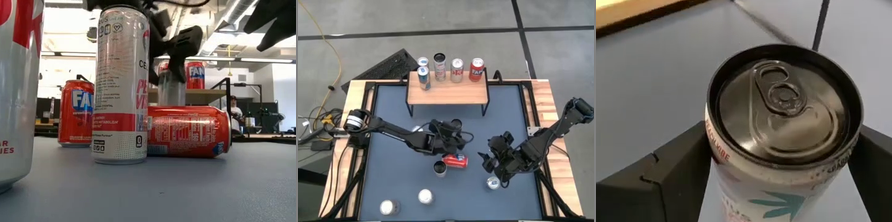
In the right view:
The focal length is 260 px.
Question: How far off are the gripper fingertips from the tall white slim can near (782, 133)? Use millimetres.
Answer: ~29 millimetres.

